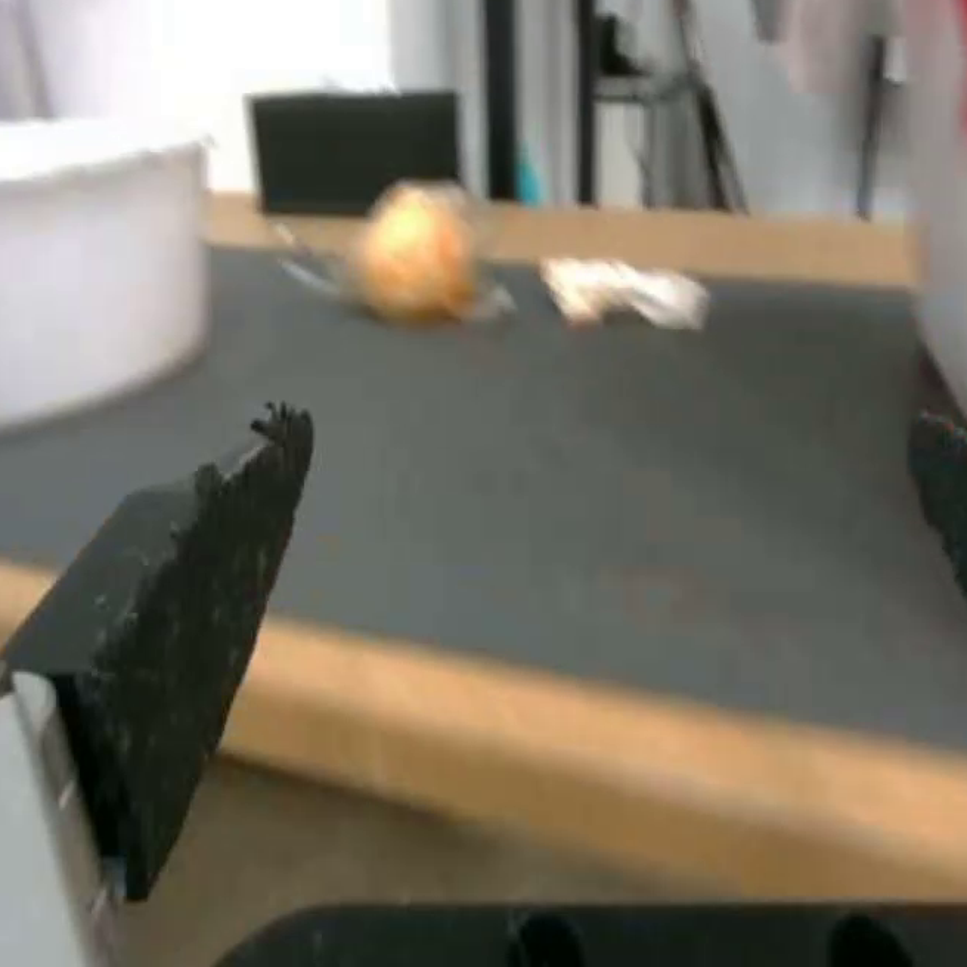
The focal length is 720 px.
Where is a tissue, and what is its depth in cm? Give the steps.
Location: (625, 291)
Opposite edges: (548, 288), (708, 298)
Size in pixels = sqrt((708 - 548)^2 + (298 - 288)^2) = 160 px
Real size ≈ 10.8 cm
Distance = focal length * real size / size in pixels = 720 * 10.8 / 160 = 48.6 cm
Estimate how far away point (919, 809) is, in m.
0.191
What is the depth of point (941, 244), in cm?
26.9
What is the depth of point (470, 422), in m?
0.361
